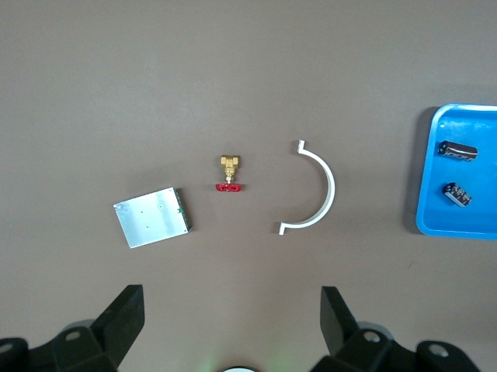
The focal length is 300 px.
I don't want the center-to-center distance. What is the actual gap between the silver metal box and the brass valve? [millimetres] 99
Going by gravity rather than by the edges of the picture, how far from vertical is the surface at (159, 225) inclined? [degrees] 90
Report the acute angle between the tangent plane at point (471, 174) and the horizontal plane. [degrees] 0
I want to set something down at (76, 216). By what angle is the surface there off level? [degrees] 0
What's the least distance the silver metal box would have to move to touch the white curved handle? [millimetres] 180
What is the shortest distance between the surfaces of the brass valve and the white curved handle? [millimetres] 113
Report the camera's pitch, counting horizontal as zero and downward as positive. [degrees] 81
